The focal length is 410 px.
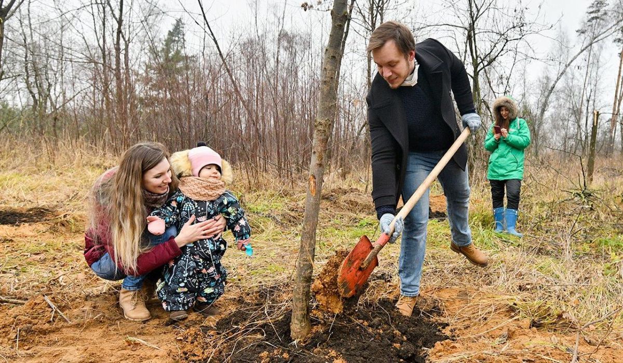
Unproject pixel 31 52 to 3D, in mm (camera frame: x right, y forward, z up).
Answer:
(-7429, 10914, 3421)

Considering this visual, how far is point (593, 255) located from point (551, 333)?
6.84 ft

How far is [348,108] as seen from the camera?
779cm

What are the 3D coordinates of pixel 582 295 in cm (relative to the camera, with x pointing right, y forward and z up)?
(178, 270, -75)

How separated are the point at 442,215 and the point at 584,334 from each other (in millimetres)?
3491

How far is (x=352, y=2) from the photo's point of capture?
7363 mm

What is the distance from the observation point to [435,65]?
2381 mm

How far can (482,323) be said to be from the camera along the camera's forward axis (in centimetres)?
242

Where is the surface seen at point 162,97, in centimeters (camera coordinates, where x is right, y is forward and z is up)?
(-272, 748, 153)

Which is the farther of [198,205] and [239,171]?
[239,171]

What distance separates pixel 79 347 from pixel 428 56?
2.59 meters

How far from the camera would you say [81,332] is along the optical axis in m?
2.47

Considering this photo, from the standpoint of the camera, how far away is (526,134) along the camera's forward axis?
4789 millimetres

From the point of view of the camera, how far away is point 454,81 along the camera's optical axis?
9.04ft

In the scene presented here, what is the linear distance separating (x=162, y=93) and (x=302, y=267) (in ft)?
20.5

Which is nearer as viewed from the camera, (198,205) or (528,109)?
(198,205)

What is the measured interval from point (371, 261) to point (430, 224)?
124 inches

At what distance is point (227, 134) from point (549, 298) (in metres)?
5.48

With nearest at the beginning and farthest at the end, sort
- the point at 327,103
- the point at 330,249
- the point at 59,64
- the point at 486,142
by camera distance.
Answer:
the point at 327,103, the point at 330,249, the point at 486,142, the point at 59,64

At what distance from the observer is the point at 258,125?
6.82 metres

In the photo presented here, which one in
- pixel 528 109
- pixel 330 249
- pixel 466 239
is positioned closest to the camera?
pixel 466 239

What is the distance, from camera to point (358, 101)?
23.8 feet

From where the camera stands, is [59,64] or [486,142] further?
[59,64]
